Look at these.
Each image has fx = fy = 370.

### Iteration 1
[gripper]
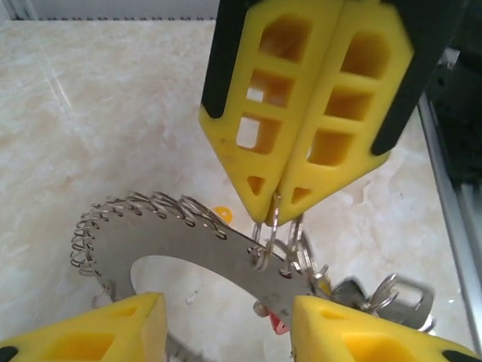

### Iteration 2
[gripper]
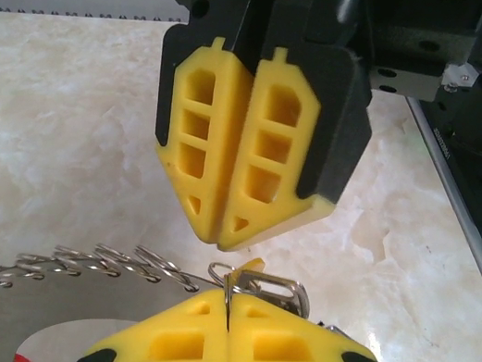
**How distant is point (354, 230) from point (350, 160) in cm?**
18.1cm

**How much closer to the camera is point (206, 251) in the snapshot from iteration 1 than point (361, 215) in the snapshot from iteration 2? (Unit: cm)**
16.9cm

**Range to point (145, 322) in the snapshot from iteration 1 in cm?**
7.5cm

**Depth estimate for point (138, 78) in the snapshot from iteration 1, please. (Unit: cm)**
50.2cm

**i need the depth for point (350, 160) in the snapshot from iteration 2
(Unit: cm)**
11.4cm

